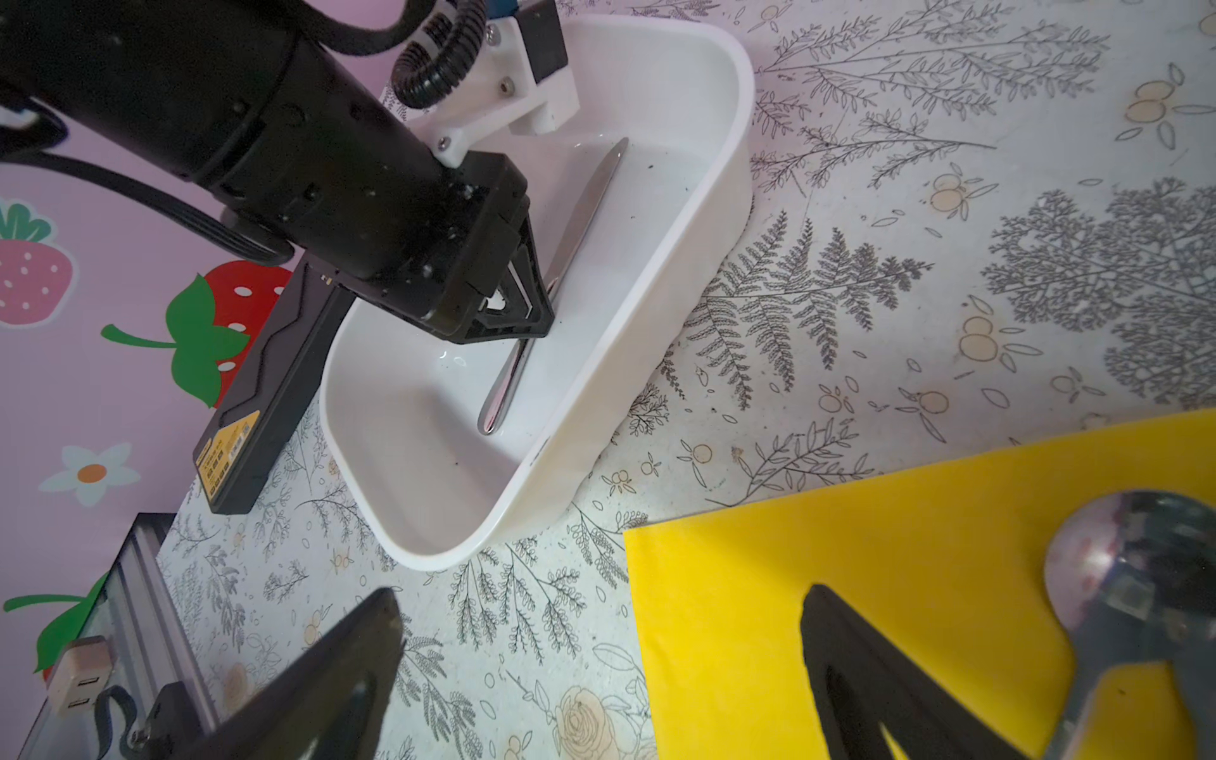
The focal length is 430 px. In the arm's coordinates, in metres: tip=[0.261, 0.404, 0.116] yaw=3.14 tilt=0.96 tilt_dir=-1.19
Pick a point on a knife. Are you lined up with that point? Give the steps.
Knife: at (500, 397)
Spot straight below the gripper: (711, 588)
Offset right in the picture: about -0.117 m
Offset up in the picture: about 0.096 m
Picture right, in the arm's axes = (cos(yaw), sin(yaw)) = (cos(3.14), sin(3.14)) = (-1.000, 0.002)
Picture up, in the arm's axes = (-sin(yaw), cos(yaw)) = (-0.002, -1.000)
Move = offset right * picture right + offset up * picture up = -0.117 * (-1.000, 0.002) + 0.096 * (-0.002, -1.000) = (0.117, -0.096) m
Target = tip + move = (0.261, 0.404) + (0.117, -0.096) = (0.378, 0.308) m
Length of the move = sqrt(0.117^2 + (-0.096)^2) = 0.151 m
Lined up (within 0.02 m)? 0.151 >= 0.02, so no
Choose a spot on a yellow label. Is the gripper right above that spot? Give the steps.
Yellow label: at (217, 457)
Spot straight below the gripper: (711, 588)
Offset right in the picture: about -0.402 m
Offset up in the picture: about 0.087 m
Picture right, in the arm's axes = (cos(yaw), sin(yaw)) = (cos(3.14), sin(3.14)) = (-1.000, 0.002)
Picture up, in the arm's axes = (-sin(yaw), cos(yaw)) = (-0.002, -1.000)
Move = offset right * picture right + offset up * picture up = -0.402 * (-1.000, 0.002) + 0.087 * (-0.002, -1.000) = (0.402, -0.088) m
Target = tip + move = (0.261, 0.404) + (0.402, -0.088) = (0.663, 0.316) m
Length of the move = sqrt(0.402^2 + (-0.088)^2) = 0.412 m
Lined up (within 0.02 m)? 0.412 >= 0.02, so no
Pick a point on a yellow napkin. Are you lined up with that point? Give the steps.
Yellow napkin: at (926, 544)
Spot straight below the gripper: (711, 588)
Offset right in the picture: about 0.076 m
Offset up in the picture: about 0.013 m
Picture right, in the arm's axes = (cos(yaw), sin(yaw)) = (cos(3.14), sin(3.14)) = (-1.000, 0.002)
Picture up, in the arm's axes = (-sin(yaw), cos(yaw)) = (-0.002, -1.000)
Move = offset right * picture right + offset up * picture up = 0.076 * (-1.000, 0.002) + 0.013 * (-0.002, -1.000) = (-0.076, -0.013) m
Target = tip + move = (0.261, 0.404) + (-0.076, -0.013) = (0.185, 0.391) m
Length of the move = sqrt((-0.076)^2 + (-0.013)^2) = 0.077 m
Lined up (within 0.02 m)? 0.077 >= 0.02, so no
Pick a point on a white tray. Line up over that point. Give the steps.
White tray: at (449, 489)
Spot straight below the gripper: (711, 588)
Offset right in the picture: about -0.145 m
Offset up in the picture: about 0.047 m
Picture right, in the arm's axes = (cos(yaw), sin(yaw)) = (cos(3.14), sin(3.14)) = (-1.000, 0.002)
Picture up, in the arm's axes = (-sin(yaw), cos(yaw)) = (-0.002, -1.000)
Move = offset right * picture right + offset up * picture up = -0.145 * (-1.000, 0.002) + 0.047 * (-0.002, -1.000) = (0.145, -0.047) m
Target = tip + move = (0.261, 0.404) + (0.145, -0.047) = (0.406, 0.357) m
Length of the move = sqrt(0.145^2 + (-0.047)^2) = 0.152 m
Already lined up (within 0.02 m)? 0.152 >= 0.02, so no
